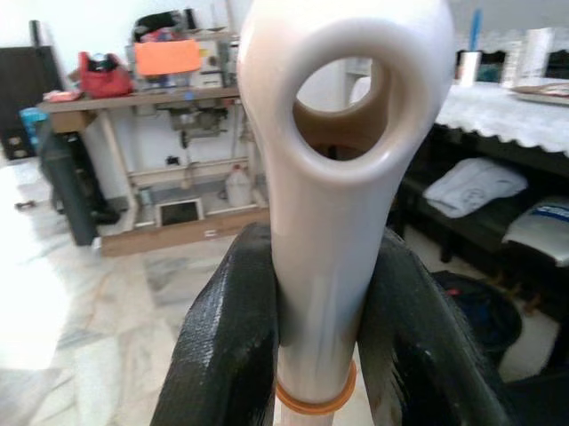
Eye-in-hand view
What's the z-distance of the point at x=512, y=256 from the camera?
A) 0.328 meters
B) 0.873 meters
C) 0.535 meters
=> B)
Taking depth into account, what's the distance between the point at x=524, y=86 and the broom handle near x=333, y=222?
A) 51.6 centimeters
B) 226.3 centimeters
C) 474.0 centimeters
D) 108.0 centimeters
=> D)
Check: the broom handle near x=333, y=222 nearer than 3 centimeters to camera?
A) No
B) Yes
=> A)
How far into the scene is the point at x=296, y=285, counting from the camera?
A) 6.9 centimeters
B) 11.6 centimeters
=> A)
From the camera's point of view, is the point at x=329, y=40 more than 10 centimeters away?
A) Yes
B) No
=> B)
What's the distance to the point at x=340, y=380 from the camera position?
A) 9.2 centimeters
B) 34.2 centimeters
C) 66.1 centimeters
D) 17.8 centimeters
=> A)
